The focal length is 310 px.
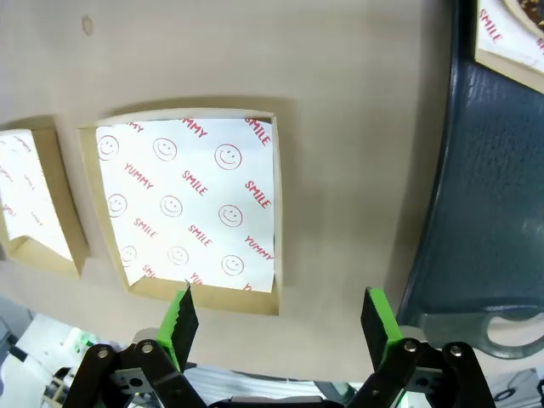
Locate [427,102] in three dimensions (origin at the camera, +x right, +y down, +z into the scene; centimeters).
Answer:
(8.7, -6.2, 15.5)

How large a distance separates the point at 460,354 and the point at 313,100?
0.14m

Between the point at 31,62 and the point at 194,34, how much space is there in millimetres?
151

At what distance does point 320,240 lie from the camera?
0.693 feet

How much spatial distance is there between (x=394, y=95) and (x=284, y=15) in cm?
7.5

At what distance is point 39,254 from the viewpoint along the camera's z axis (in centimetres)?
25.9

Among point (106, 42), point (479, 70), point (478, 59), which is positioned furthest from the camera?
point (106, 42)

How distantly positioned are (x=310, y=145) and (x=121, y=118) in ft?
0.38

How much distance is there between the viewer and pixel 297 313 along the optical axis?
248 mm

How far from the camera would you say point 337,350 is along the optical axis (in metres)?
0.26

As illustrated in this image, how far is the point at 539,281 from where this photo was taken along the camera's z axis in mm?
194

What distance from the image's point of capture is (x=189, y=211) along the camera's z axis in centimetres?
21.2

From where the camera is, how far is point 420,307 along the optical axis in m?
0.22

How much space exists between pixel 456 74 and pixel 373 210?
0.330 feet

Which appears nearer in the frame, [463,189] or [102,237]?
[463,189]

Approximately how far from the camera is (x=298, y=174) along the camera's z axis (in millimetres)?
189

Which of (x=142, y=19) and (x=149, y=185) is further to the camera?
(x=149, y=185)

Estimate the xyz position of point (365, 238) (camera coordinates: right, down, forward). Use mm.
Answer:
(62, 19, 205)

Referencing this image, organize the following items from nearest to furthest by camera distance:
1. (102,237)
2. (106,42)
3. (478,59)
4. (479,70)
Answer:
(478,59) → (479,70) → (106,42) → (102,237)

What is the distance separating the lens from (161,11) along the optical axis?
148 millimetres

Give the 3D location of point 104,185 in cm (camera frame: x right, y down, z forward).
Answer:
(-11.9, -1.8, 19.1)

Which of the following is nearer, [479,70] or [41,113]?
[479,70]

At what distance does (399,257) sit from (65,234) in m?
0.27
